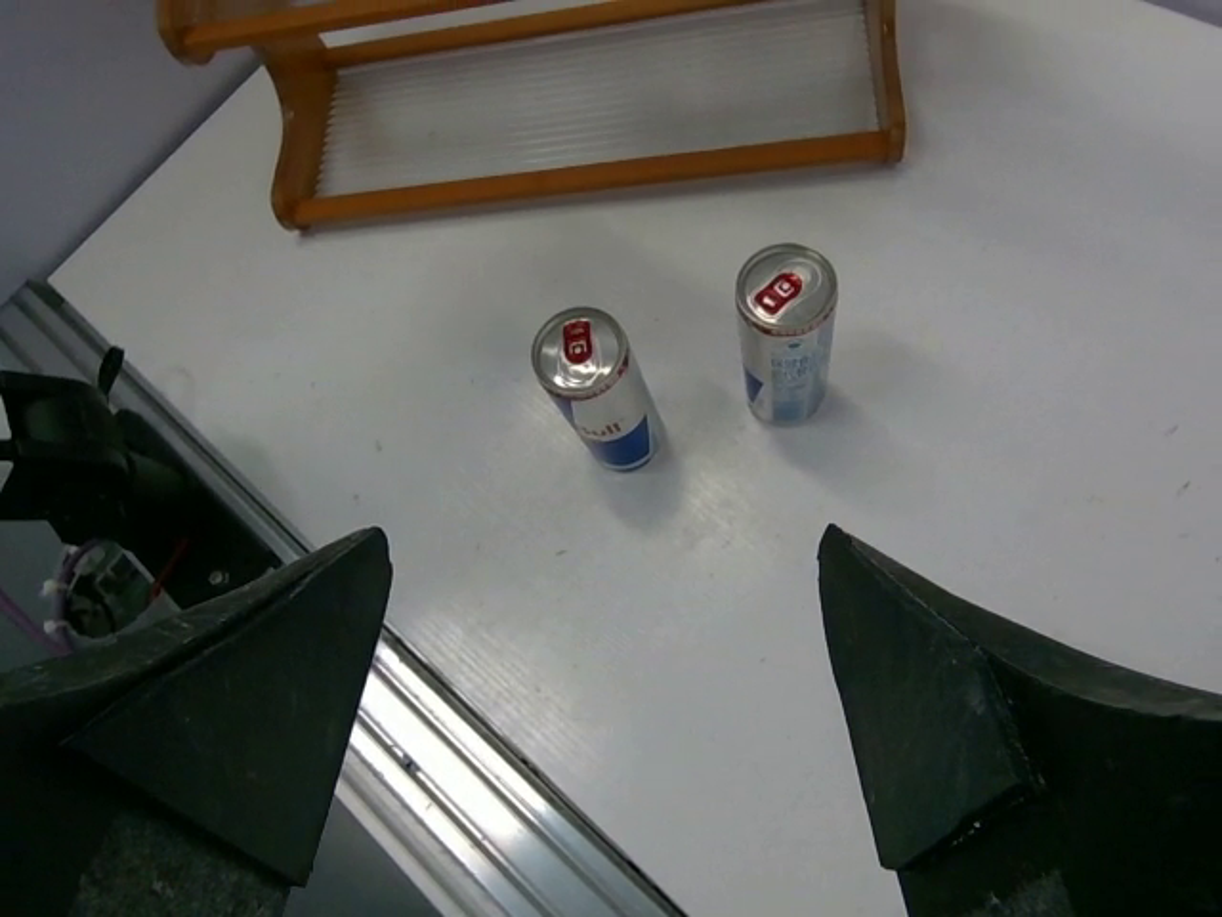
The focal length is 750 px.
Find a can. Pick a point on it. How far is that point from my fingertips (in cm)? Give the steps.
Where the fingertips would meet: pixel (599, 548), depth ≈ 14.9 cm
Can: pixel (787, 281), depth ≈ 38.5 cm
Ahead = object depth - fingertip depth = 38.5 - 14.9 = 23.6 cm
Right of the fingertips ≈ 8.8 cm
Down from the fingertips ≈ -10.7 cm
Distance = √(ahead² + right² + down²) = √(23.6² + 8.8² + (-10.7)²) = 27.4 cm
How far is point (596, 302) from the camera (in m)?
0.557
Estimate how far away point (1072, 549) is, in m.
0.439
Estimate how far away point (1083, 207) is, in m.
0.509
